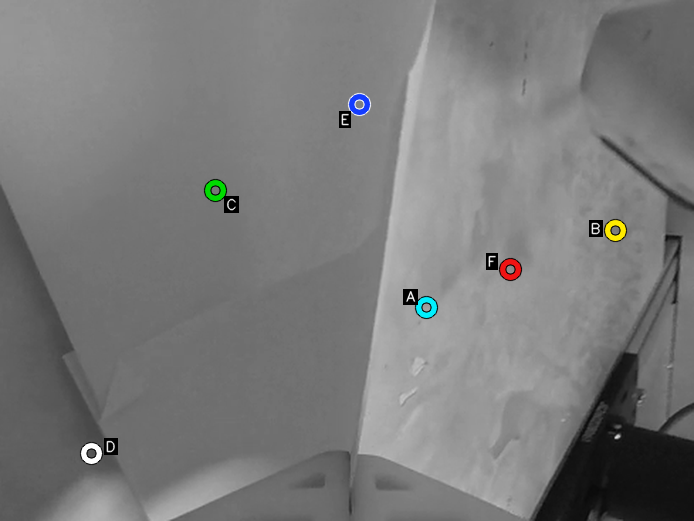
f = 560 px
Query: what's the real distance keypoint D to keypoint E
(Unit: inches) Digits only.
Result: 3.9
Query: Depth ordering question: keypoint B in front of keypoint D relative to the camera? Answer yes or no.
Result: No.
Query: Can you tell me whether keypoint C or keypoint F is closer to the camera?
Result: keypoint C
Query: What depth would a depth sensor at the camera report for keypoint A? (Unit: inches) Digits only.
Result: 7.1
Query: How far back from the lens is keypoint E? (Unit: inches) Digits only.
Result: 5.6
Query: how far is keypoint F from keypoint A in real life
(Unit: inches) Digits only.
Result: 2.7
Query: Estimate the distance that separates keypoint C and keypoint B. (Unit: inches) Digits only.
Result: 12.9
